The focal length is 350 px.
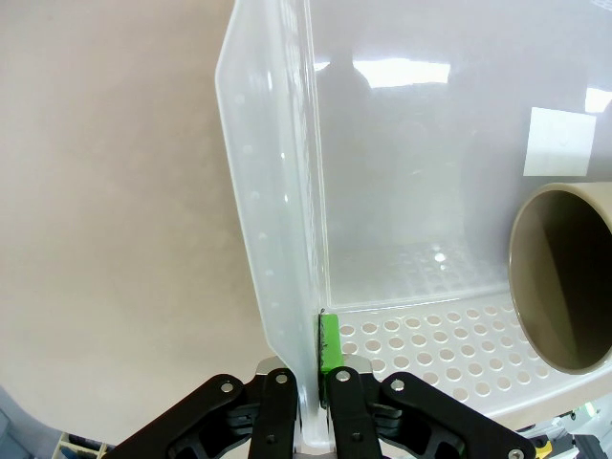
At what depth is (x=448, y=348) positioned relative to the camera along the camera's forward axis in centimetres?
16.9

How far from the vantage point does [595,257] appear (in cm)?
16.6

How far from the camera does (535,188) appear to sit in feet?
0.529

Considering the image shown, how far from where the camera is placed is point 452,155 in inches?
5.86

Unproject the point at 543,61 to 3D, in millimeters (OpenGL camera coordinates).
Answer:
(118, 85, -126)

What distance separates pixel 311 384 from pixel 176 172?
111 mm

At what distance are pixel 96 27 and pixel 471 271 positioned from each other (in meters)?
0.236

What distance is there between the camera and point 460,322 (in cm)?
18.1

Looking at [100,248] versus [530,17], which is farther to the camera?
[100,248]

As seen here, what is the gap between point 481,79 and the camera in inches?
5.47

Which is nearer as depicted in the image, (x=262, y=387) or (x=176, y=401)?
(x=262, y=387)

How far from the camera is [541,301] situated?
161 mm

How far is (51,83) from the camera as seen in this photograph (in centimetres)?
12.8

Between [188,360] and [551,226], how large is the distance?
0.244 meters

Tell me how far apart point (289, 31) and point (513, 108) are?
111 millimetres

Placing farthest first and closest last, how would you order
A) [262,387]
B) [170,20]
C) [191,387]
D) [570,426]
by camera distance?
1. [570,426]
2. [191,387]
3. [170,20]
4. [262,387]

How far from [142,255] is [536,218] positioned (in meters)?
0.219

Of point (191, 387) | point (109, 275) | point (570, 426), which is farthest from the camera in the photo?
point (570, 426)

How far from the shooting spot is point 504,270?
188 millimetres

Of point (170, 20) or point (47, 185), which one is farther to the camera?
point (47, 185)

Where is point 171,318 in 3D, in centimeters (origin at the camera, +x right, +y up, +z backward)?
(-8.3, -5.3, -20.0)

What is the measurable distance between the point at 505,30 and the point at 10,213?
0.978ft

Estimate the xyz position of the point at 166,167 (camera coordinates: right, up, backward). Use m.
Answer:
(-0.065, 0.031, -0.153)
